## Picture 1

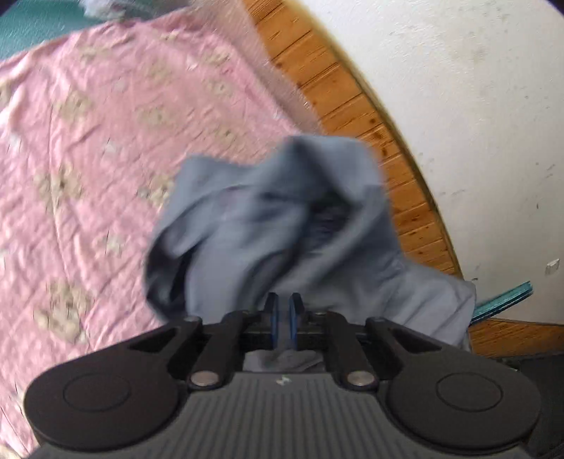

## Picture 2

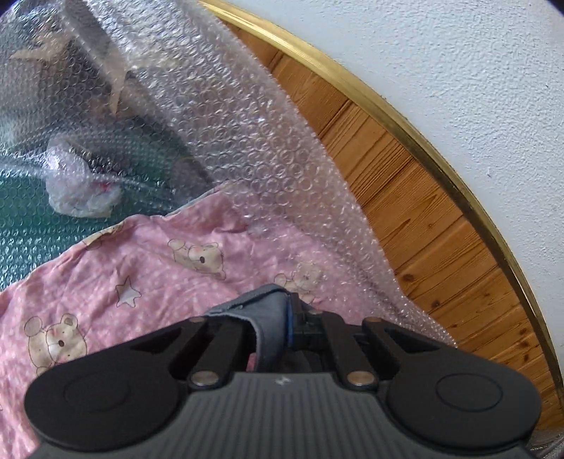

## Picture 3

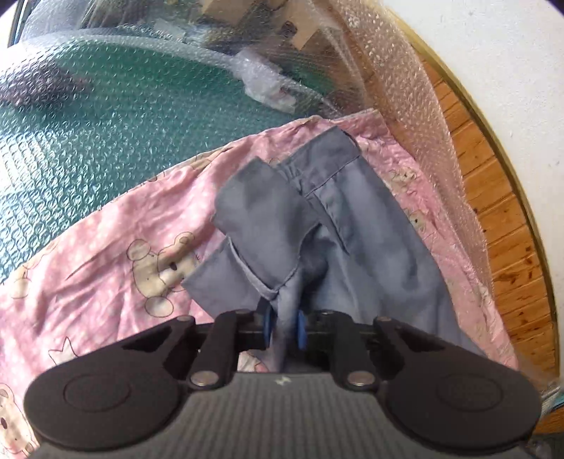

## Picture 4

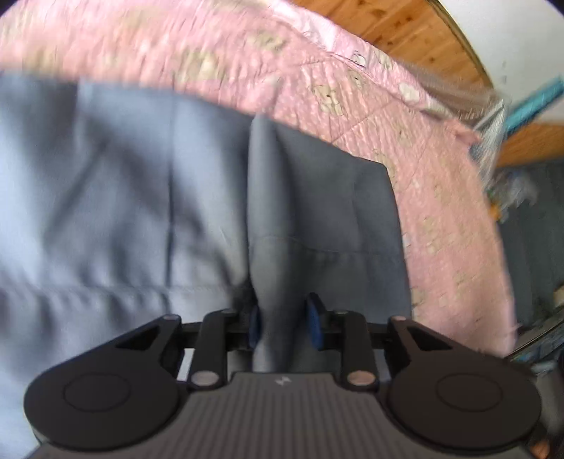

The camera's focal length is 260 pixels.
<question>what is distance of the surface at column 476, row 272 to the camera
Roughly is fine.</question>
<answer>41 cm</answer>
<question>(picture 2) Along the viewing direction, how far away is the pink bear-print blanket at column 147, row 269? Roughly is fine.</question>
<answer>24 cm</answer>
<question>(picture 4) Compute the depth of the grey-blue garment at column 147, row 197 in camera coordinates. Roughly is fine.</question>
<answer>15 cm</answer>
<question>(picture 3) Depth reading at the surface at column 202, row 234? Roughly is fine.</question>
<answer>21 cm</answer>
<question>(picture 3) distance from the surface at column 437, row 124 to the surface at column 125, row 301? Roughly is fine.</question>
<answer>45 cm</answer>
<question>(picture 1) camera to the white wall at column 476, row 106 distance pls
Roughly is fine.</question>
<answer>42 cm</answer>
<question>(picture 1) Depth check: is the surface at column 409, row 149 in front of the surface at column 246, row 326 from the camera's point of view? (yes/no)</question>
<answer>no</answer>
